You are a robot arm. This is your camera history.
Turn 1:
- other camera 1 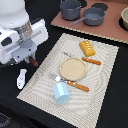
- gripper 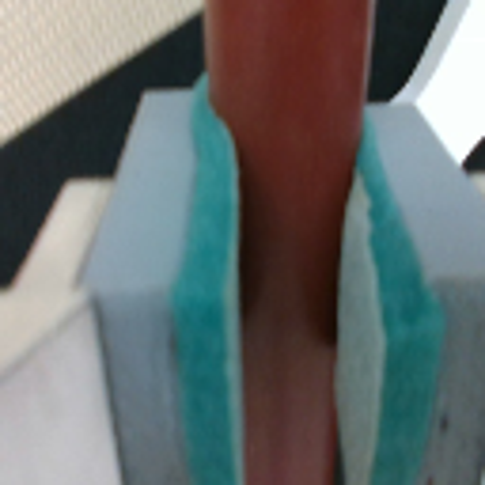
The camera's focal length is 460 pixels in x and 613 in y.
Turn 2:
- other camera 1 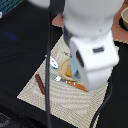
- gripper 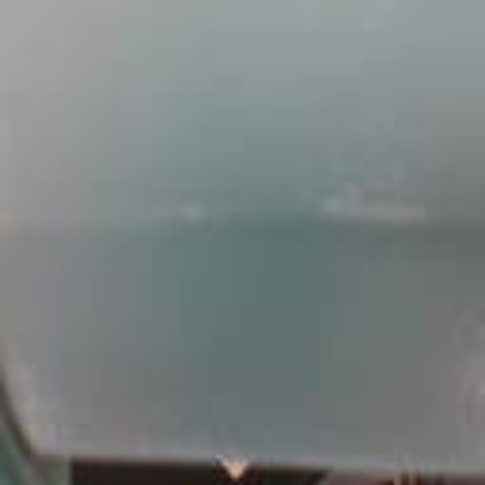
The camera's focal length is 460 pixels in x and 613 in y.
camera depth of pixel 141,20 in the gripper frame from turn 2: 0.211 meters
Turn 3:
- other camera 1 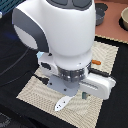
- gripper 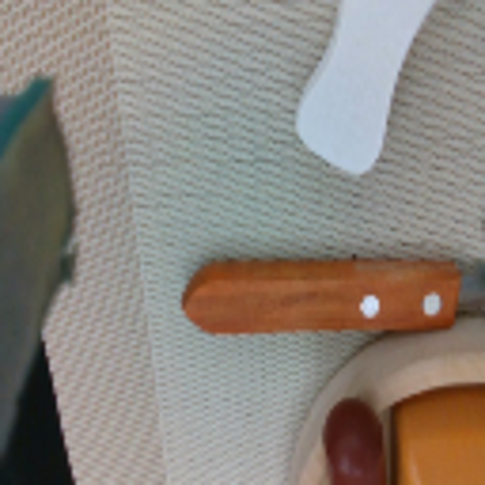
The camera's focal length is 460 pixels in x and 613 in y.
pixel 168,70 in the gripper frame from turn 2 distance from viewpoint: 0.220 meters
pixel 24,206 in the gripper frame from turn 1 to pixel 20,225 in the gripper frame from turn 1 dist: 0.005 meters
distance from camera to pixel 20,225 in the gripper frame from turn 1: 0.144 meters
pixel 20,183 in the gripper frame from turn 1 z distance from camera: 0.141 meters
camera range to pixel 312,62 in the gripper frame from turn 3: 0.168 meters
